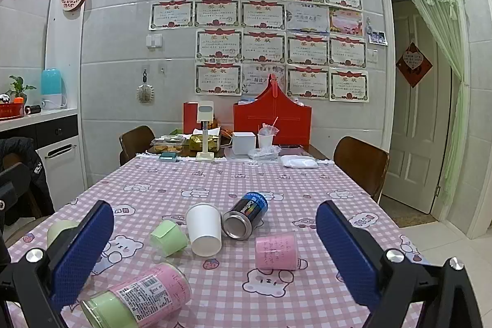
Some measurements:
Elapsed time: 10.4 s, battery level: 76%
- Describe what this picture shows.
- A robot gripper faces a table with a checkered cloth holding several cups and a can, in a room with certificates on the wall.
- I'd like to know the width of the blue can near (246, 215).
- ~60 millimeters
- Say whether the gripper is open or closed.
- The gripper is open.
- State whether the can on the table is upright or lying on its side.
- Lying on its side
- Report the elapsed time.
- 10.4 s
